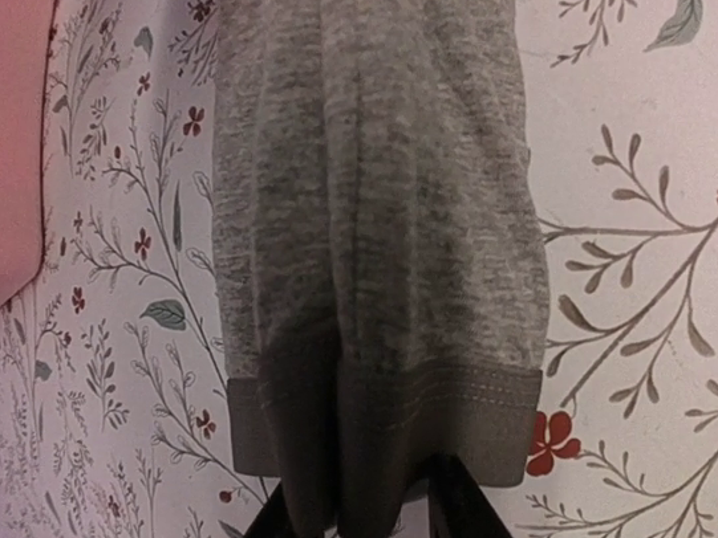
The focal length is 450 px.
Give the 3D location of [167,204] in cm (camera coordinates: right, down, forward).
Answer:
(-8.4, -2.8, 18.7)

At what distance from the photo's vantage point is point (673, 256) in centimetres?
9.5

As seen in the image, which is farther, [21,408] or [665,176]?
[21,408]

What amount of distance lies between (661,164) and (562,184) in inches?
1.10

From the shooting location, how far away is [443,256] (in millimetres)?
102

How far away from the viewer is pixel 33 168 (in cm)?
25.7

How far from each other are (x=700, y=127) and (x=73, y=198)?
0.301m

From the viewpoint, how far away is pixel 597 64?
0.336 feet

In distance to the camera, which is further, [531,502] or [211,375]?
[211,375]

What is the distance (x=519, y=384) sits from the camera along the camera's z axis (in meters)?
0.109

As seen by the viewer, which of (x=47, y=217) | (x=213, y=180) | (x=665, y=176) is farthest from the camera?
(x=47, y=217)

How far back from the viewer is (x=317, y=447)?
91 mm

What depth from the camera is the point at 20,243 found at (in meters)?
0.240

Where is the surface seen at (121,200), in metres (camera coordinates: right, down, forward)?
(-0.121, -0.033, 0.207)

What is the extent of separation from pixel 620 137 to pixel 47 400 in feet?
1.185

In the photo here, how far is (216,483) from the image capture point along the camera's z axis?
0.572 feet

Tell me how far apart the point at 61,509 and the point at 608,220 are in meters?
0.401

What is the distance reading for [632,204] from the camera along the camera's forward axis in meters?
0.100

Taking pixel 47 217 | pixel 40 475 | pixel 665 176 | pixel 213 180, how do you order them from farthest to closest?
pixel 40 475
pixel 47 217
pixel 213 180
pixel 665 176

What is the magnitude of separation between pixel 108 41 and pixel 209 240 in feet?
0.556

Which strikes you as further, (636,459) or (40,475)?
(40,475)

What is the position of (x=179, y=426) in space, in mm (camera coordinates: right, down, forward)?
(-80, 71, 185)

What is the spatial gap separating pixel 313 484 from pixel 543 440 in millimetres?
64
